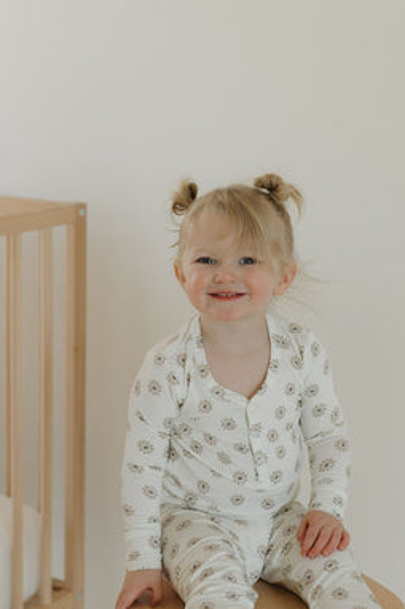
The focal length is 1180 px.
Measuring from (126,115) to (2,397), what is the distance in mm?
632

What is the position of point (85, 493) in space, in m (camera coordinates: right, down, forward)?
(-0.22, 0.35, 2.23)

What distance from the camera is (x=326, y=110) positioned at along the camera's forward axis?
72.3 inches

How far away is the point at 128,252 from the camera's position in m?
2.10

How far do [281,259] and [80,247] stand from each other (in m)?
0.56

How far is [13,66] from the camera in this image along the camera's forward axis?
2164 mm

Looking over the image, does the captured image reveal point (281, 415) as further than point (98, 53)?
No

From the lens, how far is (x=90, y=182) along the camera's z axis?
83.3 inches

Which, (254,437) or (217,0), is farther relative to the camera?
(217,0)

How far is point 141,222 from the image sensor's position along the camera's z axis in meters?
2.07

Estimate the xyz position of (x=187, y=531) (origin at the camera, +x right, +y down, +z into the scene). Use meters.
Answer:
(-0.02, 0.29, 1.54)

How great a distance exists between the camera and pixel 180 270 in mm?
1546

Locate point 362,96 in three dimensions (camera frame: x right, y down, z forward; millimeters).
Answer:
(246, -319, 1798)

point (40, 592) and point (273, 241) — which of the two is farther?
point (40, 592)

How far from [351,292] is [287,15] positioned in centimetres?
45

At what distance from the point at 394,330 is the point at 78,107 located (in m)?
0.70

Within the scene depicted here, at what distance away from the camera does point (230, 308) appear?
59.0 inches

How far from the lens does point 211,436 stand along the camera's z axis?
1568 millimetres

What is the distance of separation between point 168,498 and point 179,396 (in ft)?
0.49

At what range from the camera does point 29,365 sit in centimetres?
226

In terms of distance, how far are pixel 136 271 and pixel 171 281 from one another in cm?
8
